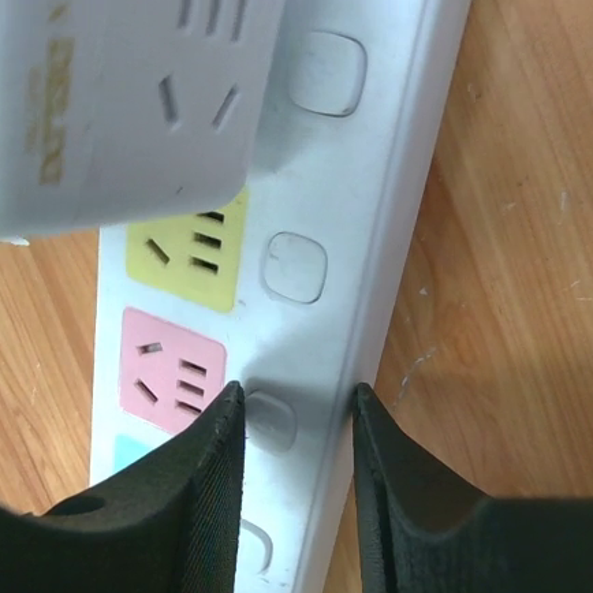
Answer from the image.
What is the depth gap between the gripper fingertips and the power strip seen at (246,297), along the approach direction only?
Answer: 0.6 inches
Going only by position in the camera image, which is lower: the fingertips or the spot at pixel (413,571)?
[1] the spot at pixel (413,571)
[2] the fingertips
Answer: [1]
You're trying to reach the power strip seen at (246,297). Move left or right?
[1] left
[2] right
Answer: [1]
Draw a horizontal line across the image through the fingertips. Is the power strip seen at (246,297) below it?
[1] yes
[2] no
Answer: [2]
